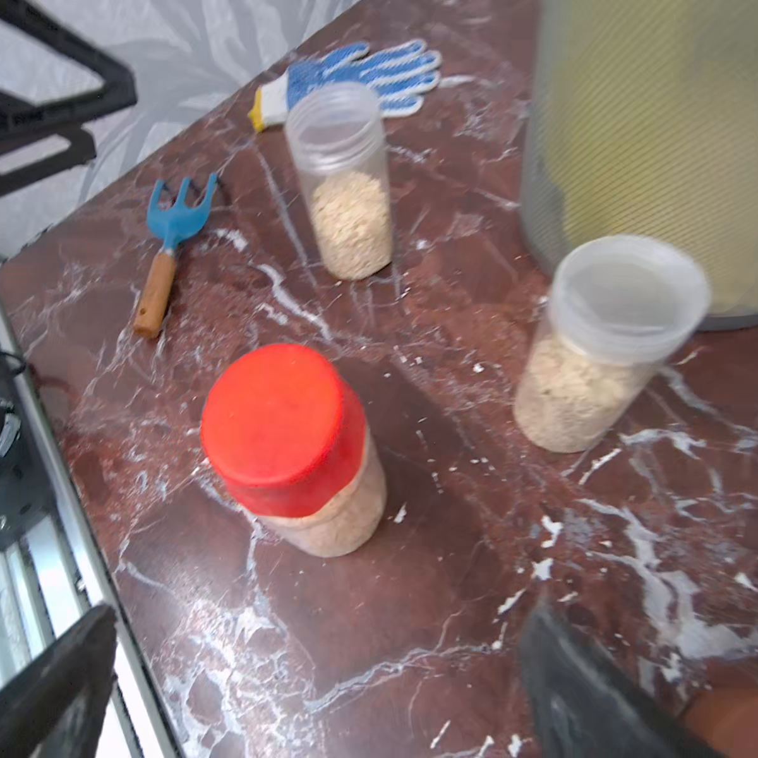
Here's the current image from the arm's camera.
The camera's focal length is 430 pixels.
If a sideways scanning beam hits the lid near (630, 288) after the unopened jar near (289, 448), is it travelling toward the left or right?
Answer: Right.
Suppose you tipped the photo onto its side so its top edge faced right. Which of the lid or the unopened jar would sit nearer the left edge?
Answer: The unopened jar.
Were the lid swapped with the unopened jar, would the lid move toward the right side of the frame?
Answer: No.
